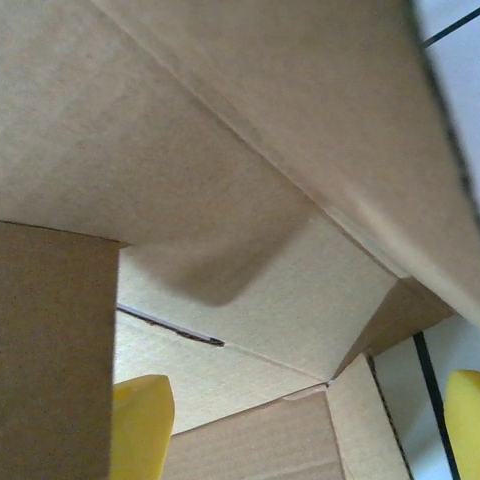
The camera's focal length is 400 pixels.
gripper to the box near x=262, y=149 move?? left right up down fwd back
0.8 centimetres to the left; 5.6 centimetres up; 0.0 centimetres forward
